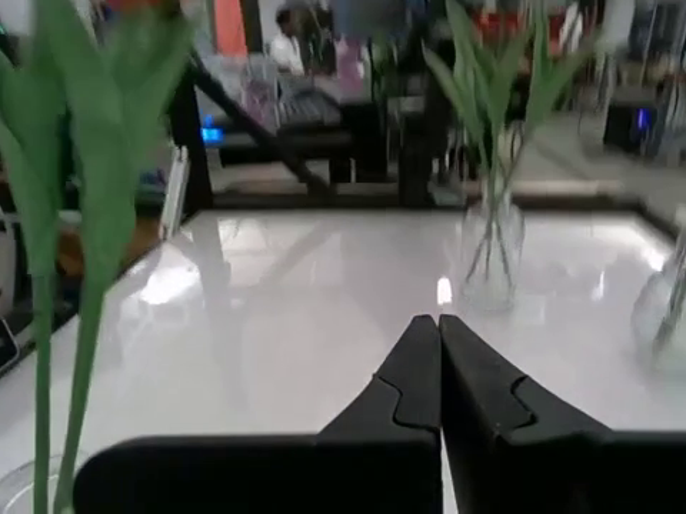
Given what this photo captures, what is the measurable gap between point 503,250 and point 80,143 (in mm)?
377

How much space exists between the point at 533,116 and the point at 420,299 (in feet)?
0.746

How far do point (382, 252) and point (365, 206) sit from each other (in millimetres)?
197

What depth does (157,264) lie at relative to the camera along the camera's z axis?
652 millimetres

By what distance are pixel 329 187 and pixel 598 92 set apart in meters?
4.899

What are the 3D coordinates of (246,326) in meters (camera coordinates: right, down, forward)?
(-0.097, 0.072, 0.491)

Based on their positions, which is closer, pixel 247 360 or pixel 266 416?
pixel 266 416

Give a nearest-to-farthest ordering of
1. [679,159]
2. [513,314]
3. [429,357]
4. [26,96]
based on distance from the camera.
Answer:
[429,357] < [26,96] < [513,314] < [679,159]

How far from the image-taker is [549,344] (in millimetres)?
422

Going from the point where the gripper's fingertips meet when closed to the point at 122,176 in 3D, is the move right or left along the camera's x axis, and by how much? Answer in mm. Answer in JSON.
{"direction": "left", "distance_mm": 108}

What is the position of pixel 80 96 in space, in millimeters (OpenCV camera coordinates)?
(-92, -57, 173)

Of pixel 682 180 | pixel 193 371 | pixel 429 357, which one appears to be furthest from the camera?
pixel 682 180

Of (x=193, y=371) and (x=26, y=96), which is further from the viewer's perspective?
(x=193, y=371)

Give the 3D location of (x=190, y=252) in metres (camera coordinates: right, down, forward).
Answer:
(-0.212, -0.007, 0.682)

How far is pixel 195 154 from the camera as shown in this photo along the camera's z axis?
795 millimetres

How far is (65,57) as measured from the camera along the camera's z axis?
0.167 m

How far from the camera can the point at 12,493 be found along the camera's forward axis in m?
0.300

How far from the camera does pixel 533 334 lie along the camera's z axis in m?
0.439

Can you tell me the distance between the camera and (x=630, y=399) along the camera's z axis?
346 mm

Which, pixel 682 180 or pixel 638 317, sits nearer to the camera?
pixel 638 317

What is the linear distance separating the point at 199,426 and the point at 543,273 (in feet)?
1.384

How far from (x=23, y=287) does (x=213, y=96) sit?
2.678ft

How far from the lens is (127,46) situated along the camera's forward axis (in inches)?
7.14

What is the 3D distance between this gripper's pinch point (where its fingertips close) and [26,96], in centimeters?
16.2

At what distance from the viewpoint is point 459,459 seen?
0.081 meters

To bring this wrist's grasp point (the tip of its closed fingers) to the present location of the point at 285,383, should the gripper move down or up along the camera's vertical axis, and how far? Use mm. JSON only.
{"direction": "down", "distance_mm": 89}

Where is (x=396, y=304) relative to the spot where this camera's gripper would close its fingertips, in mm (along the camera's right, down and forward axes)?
(38, 34, 402)
